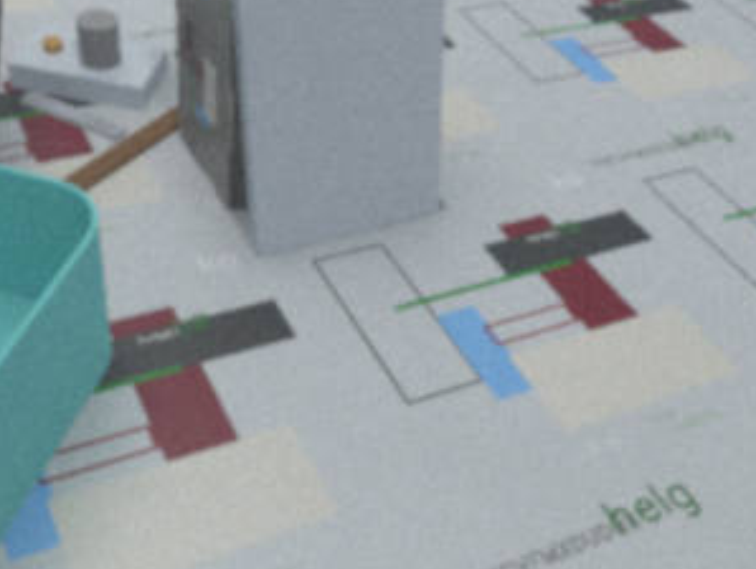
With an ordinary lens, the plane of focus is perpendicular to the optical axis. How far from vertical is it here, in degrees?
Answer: 42
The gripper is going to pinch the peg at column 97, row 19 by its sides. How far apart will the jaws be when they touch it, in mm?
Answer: 25
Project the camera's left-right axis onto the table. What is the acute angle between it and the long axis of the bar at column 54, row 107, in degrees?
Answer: 26
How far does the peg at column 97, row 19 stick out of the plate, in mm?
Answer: 26
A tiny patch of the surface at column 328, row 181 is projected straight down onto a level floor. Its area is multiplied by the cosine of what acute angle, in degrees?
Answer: 75
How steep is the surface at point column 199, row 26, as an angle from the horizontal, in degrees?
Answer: 90
